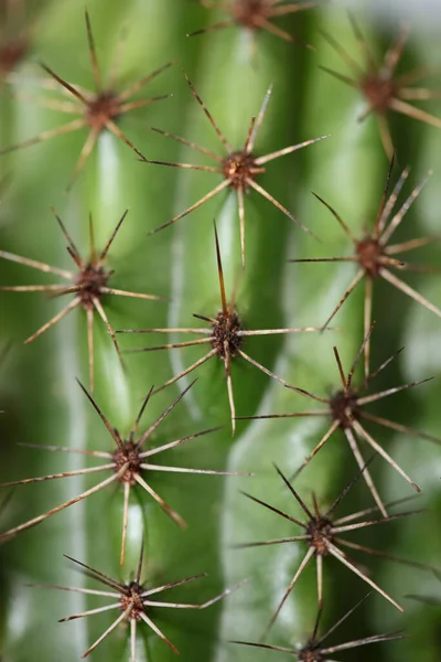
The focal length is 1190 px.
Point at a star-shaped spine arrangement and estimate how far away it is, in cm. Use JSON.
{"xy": [217, 338], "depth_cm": 12.6}
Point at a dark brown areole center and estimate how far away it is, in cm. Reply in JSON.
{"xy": [226, 334], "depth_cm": 12.6}
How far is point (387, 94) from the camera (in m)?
0.139
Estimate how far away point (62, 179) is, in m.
0.137
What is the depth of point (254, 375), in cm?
13.1
